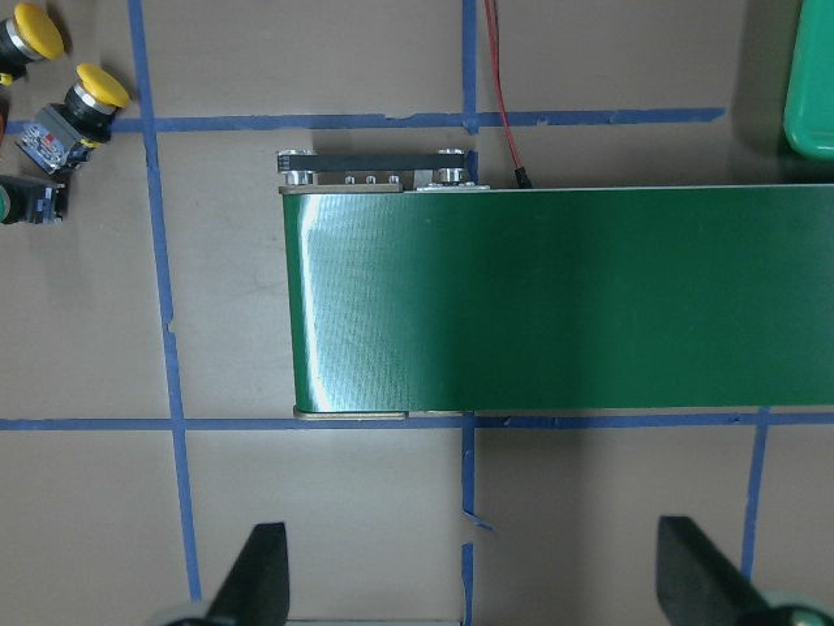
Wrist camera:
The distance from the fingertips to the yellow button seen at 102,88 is 405 millimeters.
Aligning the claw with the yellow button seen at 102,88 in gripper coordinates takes 234 millimeters left and 184 millimeters up.
